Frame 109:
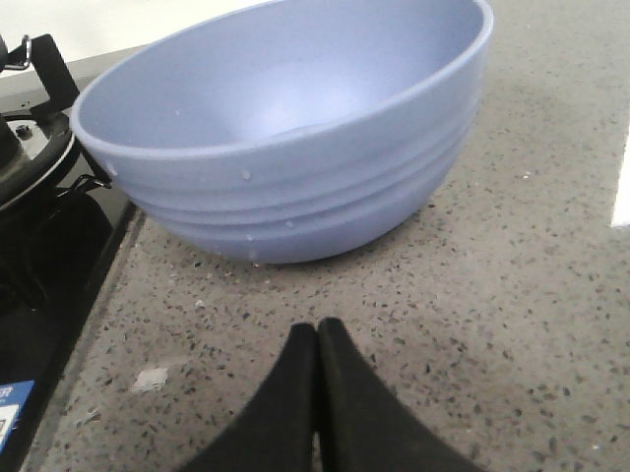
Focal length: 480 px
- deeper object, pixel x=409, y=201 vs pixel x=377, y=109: pixel x=409, y=201
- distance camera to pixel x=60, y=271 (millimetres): 216
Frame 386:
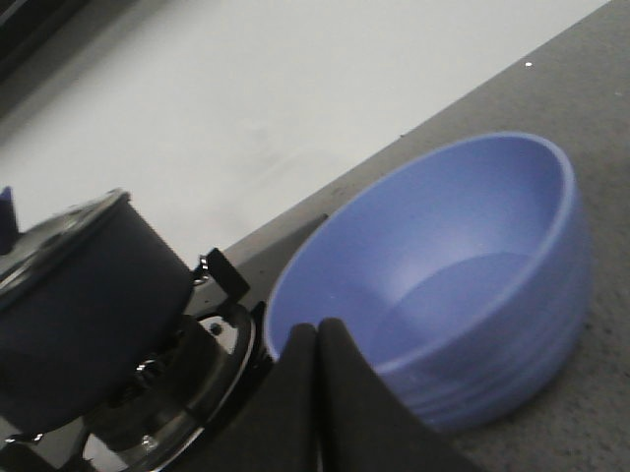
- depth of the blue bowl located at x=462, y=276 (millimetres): 271
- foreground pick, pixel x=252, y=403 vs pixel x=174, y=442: pixel x=252, y=403
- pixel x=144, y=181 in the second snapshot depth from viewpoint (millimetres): 596
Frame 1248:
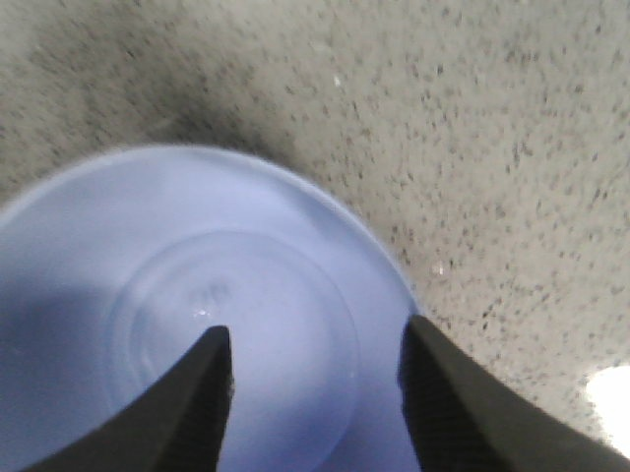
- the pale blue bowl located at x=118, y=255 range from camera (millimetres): 188
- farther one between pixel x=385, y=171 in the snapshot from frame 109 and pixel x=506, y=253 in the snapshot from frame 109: pixel x=506, y=253 in the snapshot from frame 109
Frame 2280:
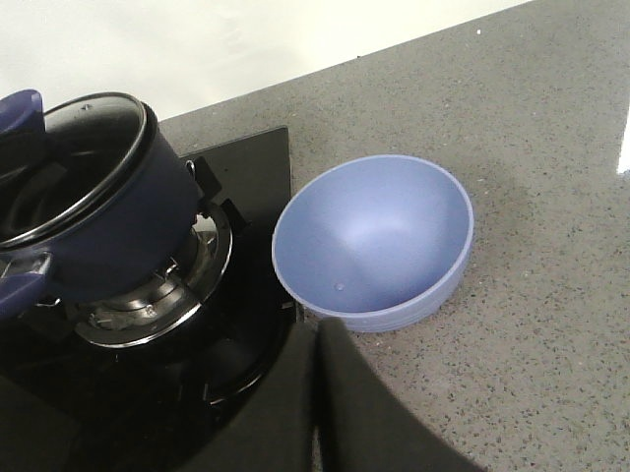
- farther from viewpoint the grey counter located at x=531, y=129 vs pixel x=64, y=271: grey counter located at x=531, y=129
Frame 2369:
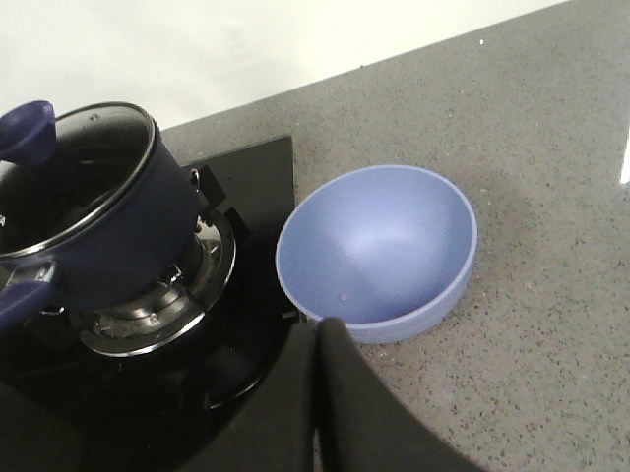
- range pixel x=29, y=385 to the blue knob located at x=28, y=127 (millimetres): 243
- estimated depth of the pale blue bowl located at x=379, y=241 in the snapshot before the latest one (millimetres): 417
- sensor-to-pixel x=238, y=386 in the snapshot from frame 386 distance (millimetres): 334
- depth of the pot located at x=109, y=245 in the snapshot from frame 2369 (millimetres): 355
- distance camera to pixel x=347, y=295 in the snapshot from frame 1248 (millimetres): 196
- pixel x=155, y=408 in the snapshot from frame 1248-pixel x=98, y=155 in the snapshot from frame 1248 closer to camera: pixel x=155, y=408 in the snapshot from frame 1248
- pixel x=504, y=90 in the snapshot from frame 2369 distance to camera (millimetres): 524
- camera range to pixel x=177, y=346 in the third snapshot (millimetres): 200
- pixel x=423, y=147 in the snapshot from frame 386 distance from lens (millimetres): 495
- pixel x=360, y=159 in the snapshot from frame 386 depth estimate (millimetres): 585
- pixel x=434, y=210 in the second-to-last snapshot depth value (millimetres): 389
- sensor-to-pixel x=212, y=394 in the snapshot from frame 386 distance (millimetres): 334
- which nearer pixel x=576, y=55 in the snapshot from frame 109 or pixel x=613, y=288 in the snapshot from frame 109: pixel x=613, y=288 in the snapshot from frame 109
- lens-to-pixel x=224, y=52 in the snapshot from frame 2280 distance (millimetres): 613
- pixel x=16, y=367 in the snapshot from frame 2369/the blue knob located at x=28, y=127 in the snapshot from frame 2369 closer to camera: blue knob located at x=28, y=127 in the snapshot from frame 2369
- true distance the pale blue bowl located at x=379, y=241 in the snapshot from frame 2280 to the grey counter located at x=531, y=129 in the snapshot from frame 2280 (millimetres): 190
